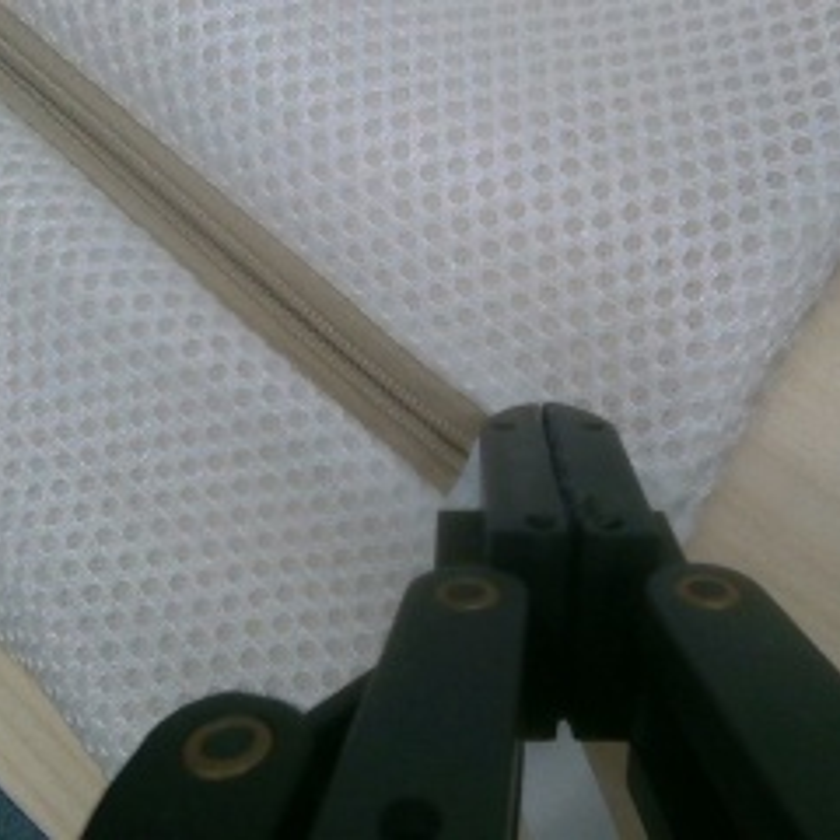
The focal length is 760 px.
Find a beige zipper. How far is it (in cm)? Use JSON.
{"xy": [288, 306], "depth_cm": 12.5}
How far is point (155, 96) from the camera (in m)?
0.131
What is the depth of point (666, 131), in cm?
11.6
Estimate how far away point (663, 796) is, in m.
0.065
